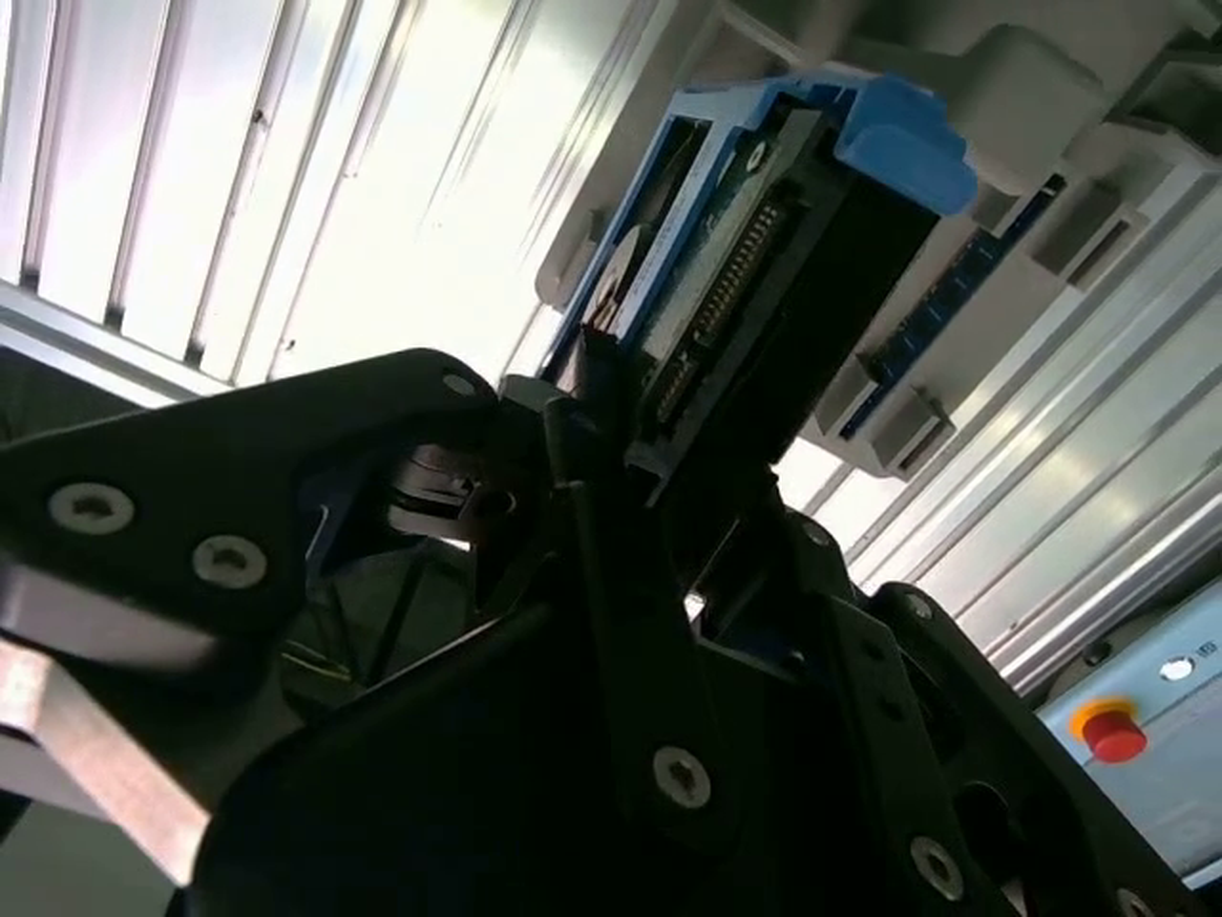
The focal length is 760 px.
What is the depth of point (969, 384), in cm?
36.2
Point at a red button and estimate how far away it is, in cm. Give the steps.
Location: (1114, 736)
Edges: (1098, 714), (1128, 759)
Apparent span = sqrt((1128 - 1098)**2 + (759 - 714)**2) = 54 px
True span ~ 2.8 cm
Distance = focal length * true span / apparent span = 760 * 2.8 / 54 = 39.4 cm
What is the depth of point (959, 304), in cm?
32.3
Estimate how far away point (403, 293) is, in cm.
35.9
